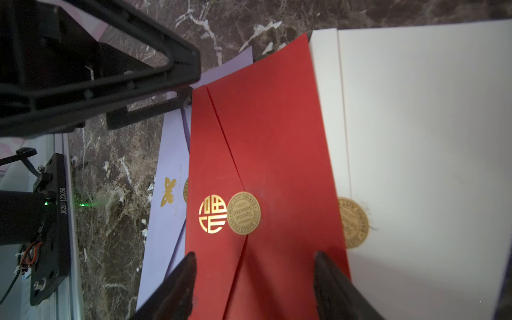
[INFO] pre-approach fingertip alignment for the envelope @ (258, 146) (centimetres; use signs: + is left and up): (-0.2, +4.0)
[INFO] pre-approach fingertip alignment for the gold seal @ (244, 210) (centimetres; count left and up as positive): (+0.7, +0.6)
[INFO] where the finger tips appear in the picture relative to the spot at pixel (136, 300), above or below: above
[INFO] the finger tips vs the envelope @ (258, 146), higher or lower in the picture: lower
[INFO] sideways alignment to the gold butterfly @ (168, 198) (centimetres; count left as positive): +8.0
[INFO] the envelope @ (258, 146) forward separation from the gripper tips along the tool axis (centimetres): 5.4
